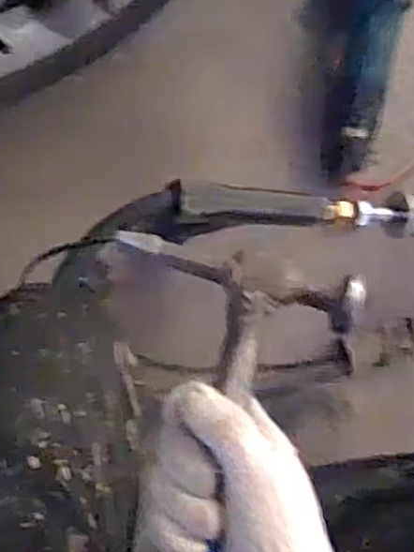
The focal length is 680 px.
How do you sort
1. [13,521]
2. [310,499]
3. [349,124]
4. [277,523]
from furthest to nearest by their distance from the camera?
[349,124], [13,521], [310,499], [277,523]

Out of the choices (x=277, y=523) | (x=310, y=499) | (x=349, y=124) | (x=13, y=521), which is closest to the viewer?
(x=277, y=523)

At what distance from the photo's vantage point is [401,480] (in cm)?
42.8

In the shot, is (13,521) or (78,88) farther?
(78,88)

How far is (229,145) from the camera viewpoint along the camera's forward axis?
31.80 inches

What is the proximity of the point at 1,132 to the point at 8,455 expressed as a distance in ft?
1.533

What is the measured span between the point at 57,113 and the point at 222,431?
0.561 meters

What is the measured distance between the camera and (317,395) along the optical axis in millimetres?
792

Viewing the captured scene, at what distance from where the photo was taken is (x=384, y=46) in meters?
0.748

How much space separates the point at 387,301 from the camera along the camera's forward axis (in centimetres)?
81.0

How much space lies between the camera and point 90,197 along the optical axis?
0.850m

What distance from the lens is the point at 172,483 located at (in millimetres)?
348

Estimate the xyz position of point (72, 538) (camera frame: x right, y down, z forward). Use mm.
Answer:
(-97, 189, 475)

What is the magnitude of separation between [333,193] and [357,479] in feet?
1.342

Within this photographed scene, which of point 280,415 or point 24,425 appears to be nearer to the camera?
point 24,425

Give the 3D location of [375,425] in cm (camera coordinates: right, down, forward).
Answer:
(19.4, 17.4, 80.4)

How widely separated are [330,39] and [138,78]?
0.700ft

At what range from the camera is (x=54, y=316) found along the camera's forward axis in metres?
0.504

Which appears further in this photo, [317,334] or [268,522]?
[317,334]

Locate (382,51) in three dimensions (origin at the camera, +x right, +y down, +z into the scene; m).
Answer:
(0.182, -0.235, 0.750)

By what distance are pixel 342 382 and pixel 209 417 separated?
0.482 meters

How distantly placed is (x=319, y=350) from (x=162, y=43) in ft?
1.280

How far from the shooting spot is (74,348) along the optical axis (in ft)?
1.658
